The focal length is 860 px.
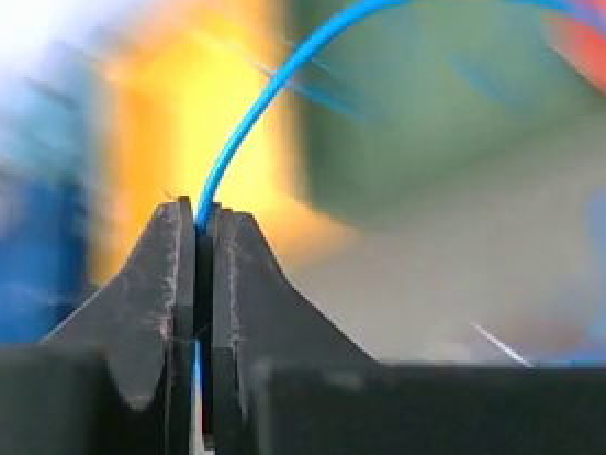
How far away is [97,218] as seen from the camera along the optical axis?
70.1 centimetres

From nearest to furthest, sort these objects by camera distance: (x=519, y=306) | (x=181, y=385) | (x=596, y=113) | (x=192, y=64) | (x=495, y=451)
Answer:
(x=495, y=451)
(x=181, y=385)
(x=596, y=113)
(x=519, y=306)
(x=192, y=64)

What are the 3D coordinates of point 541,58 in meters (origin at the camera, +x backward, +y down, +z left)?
(-0.496, -0.097, -0.135)

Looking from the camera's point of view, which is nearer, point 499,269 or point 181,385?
point 181,385

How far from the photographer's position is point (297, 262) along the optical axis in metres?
0.578

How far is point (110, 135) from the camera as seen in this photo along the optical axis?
2.288ft

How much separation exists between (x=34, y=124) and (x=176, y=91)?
0.172m

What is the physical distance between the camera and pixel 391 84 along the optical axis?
0.575 metres

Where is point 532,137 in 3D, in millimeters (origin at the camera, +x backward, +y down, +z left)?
(-422, -44, -110)

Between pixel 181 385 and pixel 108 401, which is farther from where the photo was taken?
pixel 181 385

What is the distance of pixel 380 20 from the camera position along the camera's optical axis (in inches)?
23.55

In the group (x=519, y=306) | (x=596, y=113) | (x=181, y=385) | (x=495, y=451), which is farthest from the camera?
(x=519, y=306)

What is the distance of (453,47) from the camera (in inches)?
21.46

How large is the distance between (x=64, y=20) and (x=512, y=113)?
0.460m

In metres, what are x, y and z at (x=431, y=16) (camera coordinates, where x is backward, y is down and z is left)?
(-0.565, -0.140, -0.084)

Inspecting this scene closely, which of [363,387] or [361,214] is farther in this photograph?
[361,214]

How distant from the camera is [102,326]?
0.301 feet

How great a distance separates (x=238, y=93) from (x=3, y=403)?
0.631 metres

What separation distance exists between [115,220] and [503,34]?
329 millimetres

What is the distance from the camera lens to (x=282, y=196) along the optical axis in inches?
20.92

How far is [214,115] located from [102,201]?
0.119 meters

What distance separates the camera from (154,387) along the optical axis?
7.4 centimetres

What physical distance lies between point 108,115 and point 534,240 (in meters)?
0.383
